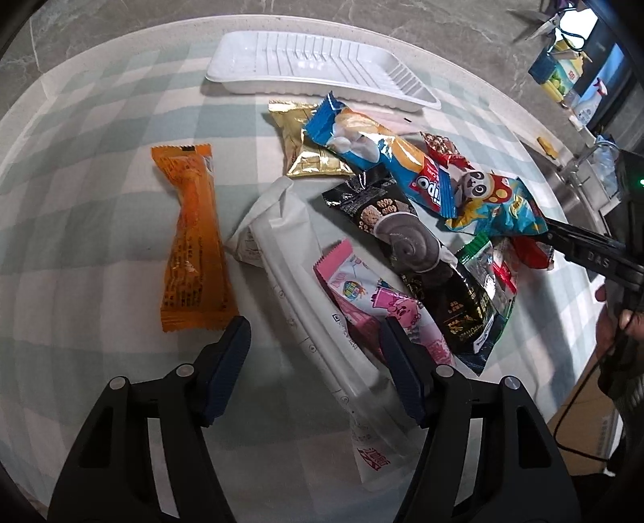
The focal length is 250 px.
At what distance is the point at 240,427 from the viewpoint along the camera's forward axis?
3.91 inches

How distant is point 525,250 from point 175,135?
1.082 feet

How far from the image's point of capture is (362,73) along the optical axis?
290 mm

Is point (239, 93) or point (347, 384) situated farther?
point (239, 93)

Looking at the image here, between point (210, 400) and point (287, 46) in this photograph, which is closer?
point (210, 400)

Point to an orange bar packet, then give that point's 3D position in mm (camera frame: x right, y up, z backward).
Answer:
(193, 241), at (-57, 8, -107)

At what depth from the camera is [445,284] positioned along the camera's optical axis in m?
0.12

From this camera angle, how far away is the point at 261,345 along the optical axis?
0.393 feet

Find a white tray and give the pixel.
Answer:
[258, 56]

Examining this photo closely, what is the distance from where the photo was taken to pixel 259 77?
18.2 centimetres

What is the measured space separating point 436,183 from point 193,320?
186 millimetres

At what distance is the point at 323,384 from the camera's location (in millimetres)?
118

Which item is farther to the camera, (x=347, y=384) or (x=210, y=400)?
(x=347, y=384)

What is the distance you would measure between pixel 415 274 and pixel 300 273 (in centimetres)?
7.2

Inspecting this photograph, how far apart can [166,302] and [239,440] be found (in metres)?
0.08

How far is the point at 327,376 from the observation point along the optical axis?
0.09 metres

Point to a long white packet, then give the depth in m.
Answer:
[298,290], 0.097 m

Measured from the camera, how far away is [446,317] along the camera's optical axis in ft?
0.41

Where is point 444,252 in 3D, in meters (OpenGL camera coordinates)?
(0.069, 0.003, -0.121)

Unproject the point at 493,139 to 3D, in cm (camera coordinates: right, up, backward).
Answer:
(30.9, 20.7, -31.4)

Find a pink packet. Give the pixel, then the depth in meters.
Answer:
[362, 302], 0.114 meters
